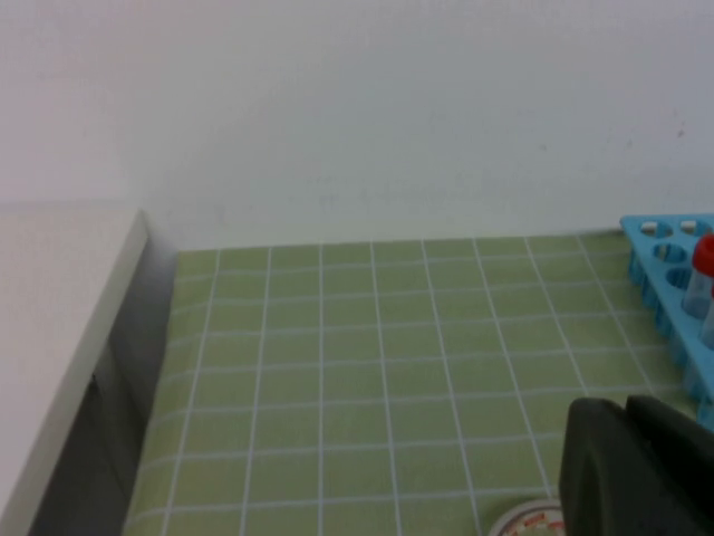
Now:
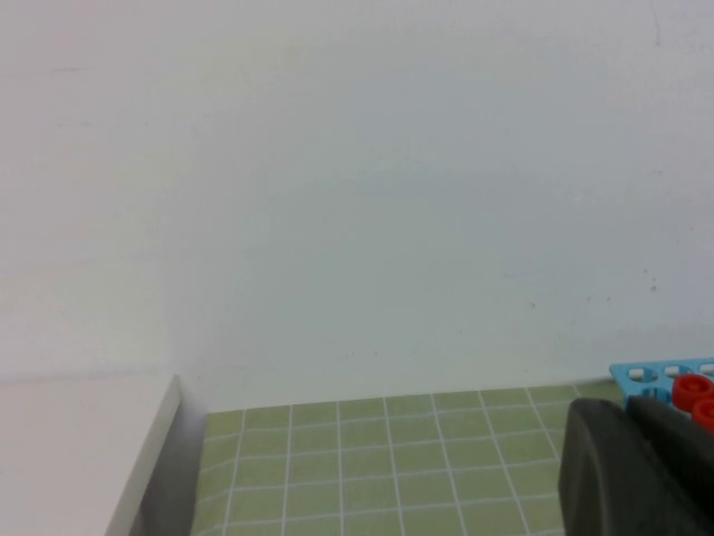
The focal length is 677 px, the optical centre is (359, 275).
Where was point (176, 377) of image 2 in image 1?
[142, 213]
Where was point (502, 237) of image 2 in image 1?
[519, 64]
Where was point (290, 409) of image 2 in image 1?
[269, 250]
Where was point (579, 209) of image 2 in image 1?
[612, 33]
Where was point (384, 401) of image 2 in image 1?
[371, 246]
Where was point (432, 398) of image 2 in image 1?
[423, 244]
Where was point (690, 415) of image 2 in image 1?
[710, 282]
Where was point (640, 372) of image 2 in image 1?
[654, 225]
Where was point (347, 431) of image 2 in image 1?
[330, 277]
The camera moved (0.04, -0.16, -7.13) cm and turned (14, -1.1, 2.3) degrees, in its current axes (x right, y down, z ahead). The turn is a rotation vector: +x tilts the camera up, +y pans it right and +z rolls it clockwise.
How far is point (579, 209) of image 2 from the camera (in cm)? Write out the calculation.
Same point in image 1: (612, 33)
Lens distortion: small
Without the rotation = (612, 33) rotated by (-14, 1.1, -2.3) degrees = (606, 197)
Shift in x = 606 − 579 = 27 px
Pixels from centre = 606 − 359 = 247 px
Depth = (focal length × move right − pixels from centre × move ahead) ÷ shift = (677 × 0.04 − 247 × (-7.13)) ÷ 27 = (27.08 − (-1761.11)) ÷ 27 = 1788.19 ÷ 27 = 66.2 cm
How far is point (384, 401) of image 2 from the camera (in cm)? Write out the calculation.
Same point in image 1: (371, 246)
Lens distortion: small
Without the rotation = (371, 246) rotated by (-14, 1.1, -2.3) degrees = (387, 413)
Shift in y = 413 − 401 = 12 px
Pixels from centre = 413 − 275 = 138 px
Depth = (focal length × move down − pixels from centre × move ahead) ÷ shift = (677 × (-0.16) − 138 × (-7.13)) ÷ 12 = (-108.32 − (-983.94)) ÷ 12 = 875.62 ÷ 12 = 73.0 cm
